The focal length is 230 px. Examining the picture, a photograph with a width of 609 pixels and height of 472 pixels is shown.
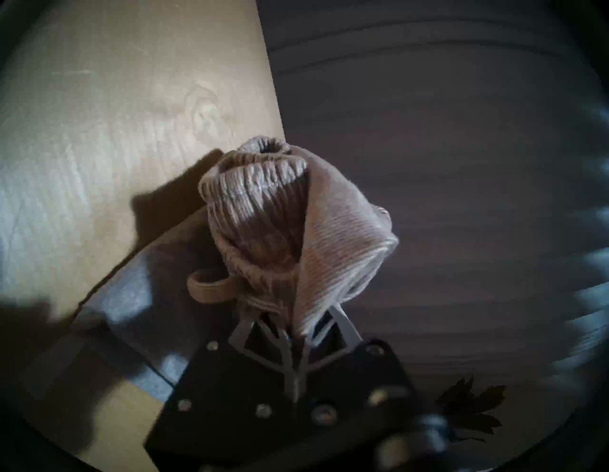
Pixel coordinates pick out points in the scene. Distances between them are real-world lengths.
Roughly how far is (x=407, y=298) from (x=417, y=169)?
1.882ft

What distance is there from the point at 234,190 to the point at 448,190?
896mm

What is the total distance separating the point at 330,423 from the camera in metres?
0.050

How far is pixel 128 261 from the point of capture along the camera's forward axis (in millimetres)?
118

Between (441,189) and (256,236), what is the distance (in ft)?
2.889

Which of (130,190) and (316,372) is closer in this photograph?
(316,372)

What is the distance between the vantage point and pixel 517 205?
73.7 cm

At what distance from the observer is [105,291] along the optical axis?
0.325 ft

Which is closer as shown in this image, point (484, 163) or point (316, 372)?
point (316, 372)

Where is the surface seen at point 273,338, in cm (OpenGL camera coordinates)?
(-1.0, -4.1, -9.0)

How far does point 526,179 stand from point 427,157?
0.390 metres

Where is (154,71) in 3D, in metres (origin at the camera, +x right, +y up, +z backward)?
(-0.097, 0.109, -0.132)

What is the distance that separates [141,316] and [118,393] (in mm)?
46

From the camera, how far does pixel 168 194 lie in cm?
14.6

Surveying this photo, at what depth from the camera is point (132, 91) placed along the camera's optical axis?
0.387ft

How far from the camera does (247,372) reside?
67 mm

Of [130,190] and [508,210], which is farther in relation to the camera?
[508,210]

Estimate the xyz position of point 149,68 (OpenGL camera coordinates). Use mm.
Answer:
(-99, 109, -128)

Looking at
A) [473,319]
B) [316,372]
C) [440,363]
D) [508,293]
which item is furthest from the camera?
[440,363]

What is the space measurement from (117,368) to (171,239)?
3.00 inches

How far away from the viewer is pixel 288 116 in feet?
2.707

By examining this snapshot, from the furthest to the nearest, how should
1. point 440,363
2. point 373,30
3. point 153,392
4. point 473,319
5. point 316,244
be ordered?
point 440,363
point 473,319
point 373,30
point 153,392
point 316,244

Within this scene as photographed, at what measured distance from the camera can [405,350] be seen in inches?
45.82
